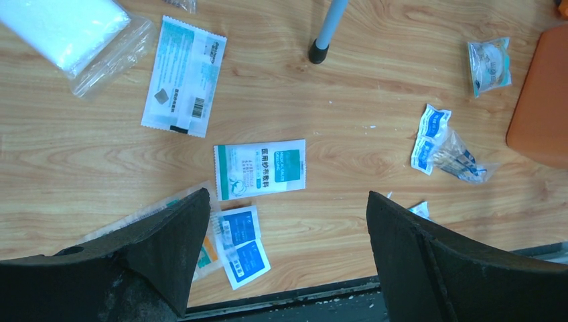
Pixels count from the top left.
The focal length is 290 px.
(1) If a horizontal line swept down the image from its top edge, which would it touch first, the white packet at column 184, row 75 or the white-and-teal packet at column 260, row 168?
Solution: the white packet
(2) To tow the white packet at column 184, row 75 closer to the centre of the photo, which side of it should the rope be tied to, left or right?
Solution: right
